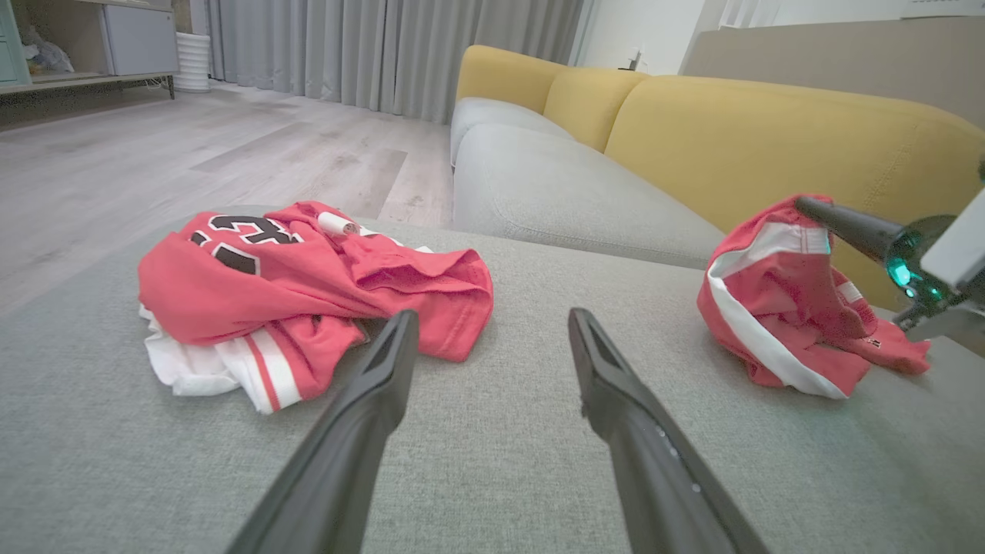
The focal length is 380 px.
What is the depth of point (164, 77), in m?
2.242
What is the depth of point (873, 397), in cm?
29.5
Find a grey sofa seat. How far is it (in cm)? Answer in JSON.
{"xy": [545, 193], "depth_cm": 71.9}
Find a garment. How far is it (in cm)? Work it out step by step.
Position in the image: (788, 314)
Edges: (727, 237), (858, 381)
Span in the image = √((858 - 727)² + (381 - 237)²) = 195 px
Physical span ≈ 15.0 cm
Depth = focal length × physical span / span in the image = 380 × 15.0 / 195 = 29.2 cm
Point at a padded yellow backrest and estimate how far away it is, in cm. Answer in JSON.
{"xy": [736, 143], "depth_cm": 88.5}
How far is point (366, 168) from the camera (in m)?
1.806
